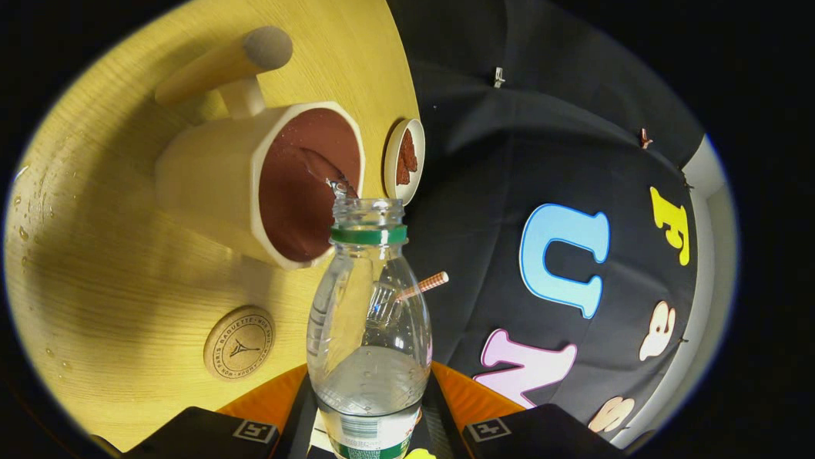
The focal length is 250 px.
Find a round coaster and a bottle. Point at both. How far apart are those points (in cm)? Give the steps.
Round coaster: at (240, 337), depth: about 21.1 cm
Bottle: at (367, 322), depth: about 9.4 cm
Gap in the image plane: about 13.9 cm
Depth gap = 21.1 - 9.4 = 11.7 cm
Straight-line distance = sqrt(gap in the image plane^2 + depth gap^2) = sqrt(13.9^2 + 11.7^2) = 18.2 cm
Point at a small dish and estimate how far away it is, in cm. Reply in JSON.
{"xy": [415, 129], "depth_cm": 48.1}
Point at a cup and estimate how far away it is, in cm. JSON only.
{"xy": [240, 193], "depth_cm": 5.8}
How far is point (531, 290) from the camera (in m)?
0.545
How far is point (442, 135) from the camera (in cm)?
70.7
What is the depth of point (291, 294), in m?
0.290
